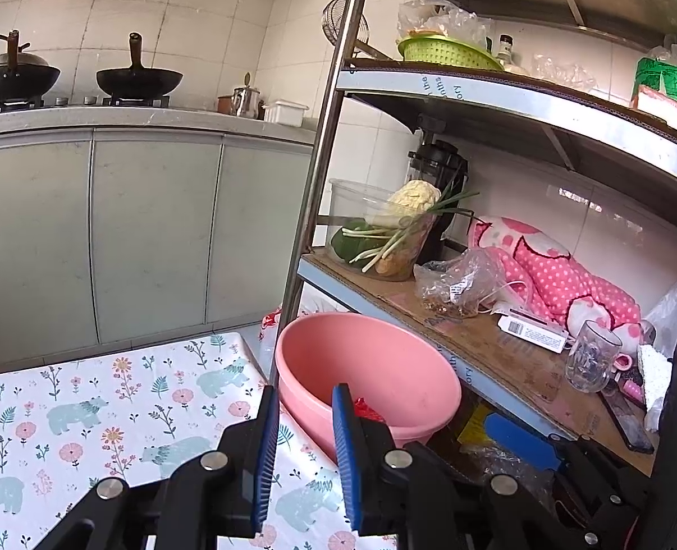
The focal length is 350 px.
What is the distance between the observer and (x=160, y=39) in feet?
3.562

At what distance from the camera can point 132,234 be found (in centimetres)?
87.1

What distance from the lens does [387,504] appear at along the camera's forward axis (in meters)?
0.065

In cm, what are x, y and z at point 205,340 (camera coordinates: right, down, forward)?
(-16.0, 7.8, 39.1)

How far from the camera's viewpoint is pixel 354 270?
659mm

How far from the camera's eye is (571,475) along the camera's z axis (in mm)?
134

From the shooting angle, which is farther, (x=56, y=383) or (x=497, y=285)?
(x=497, y=285)

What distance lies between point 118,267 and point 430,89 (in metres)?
0.920

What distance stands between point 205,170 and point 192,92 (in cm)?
66.6

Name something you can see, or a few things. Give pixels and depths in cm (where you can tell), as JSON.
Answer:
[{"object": "red scrap", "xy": [362, 409]}, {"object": "pink bucket", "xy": [401, 377], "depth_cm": 48.7}, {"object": "bear-and-flower tablecloth", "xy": [30, 433], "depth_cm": 19.4}]

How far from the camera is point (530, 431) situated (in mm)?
173

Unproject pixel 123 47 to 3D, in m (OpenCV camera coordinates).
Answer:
(-0.845, -0.980, 0.994)

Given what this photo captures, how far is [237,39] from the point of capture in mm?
1327

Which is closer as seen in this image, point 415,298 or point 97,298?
point 415,298

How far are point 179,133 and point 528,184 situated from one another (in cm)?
92.9

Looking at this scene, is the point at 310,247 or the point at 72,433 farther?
the point at 310,247

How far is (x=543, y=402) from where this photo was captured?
390 millimetres

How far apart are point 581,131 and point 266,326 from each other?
39.38 inches
